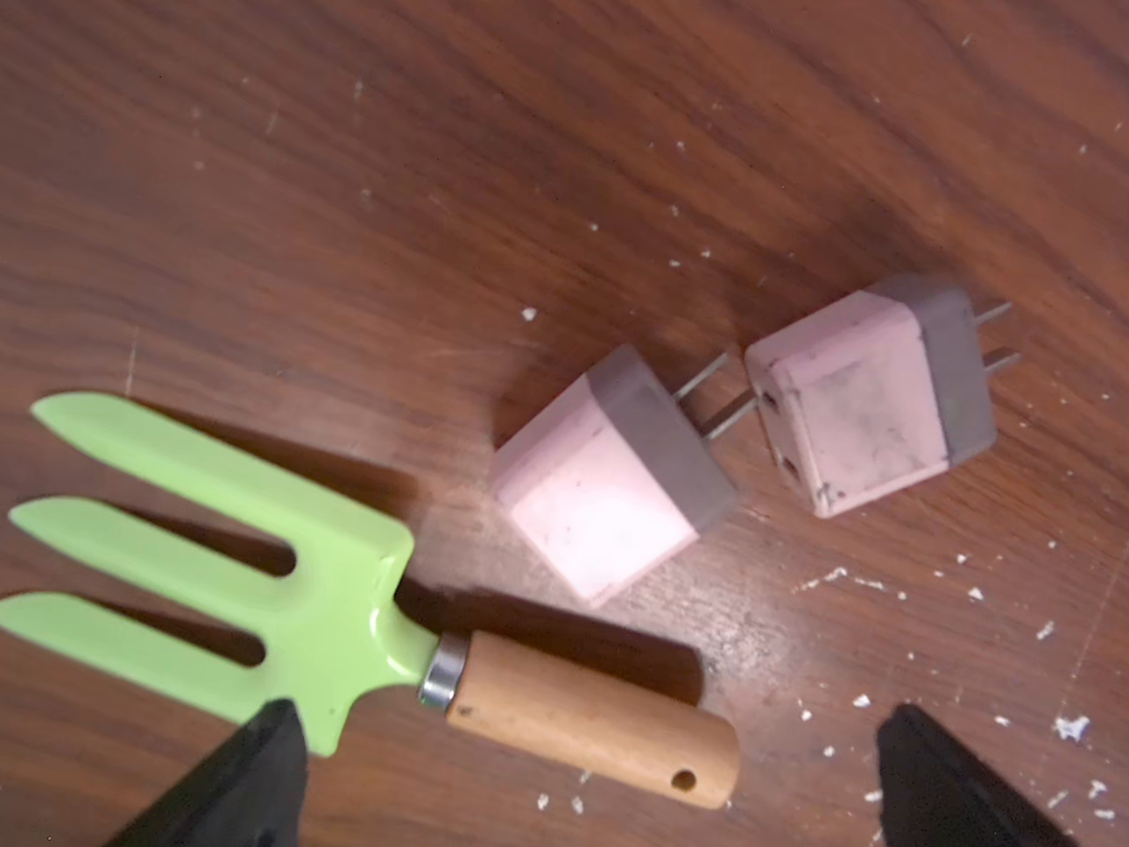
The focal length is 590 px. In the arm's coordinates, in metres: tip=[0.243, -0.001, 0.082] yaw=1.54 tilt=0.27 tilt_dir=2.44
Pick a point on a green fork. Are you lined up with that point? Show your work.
Green fork: at (342, 645)
Spot straight below the gripper: (553, 554)
Offset right in the image ~ -0.051 m
Offset up in the image ~ -0.026 m
Image right, in the arm's axes = (cos(yaw), sin(yaw)) = (cos(1.54), sin(1.54)) = (0.031, 1.000)
Image up, in the arm's axes = (-sin(yaw), cos(yaw)) = (-1.000, 0.031)
Move = offset right * image right + offset up * image up = -0.051 * (0.031, 1.000) + (-0.026) * (-1.000, 0.031) = (0.024, -0.052) m
Target = tip + move = (0.243, -0.001) + (0.024, -0.052) = (0.267, -0.053) m
Distance to move = sqrt(0.024**2 + (-0.052)**2) = 0.057 m
Lined up (within 0.02 m)? 0.057 >= 0.02, so no
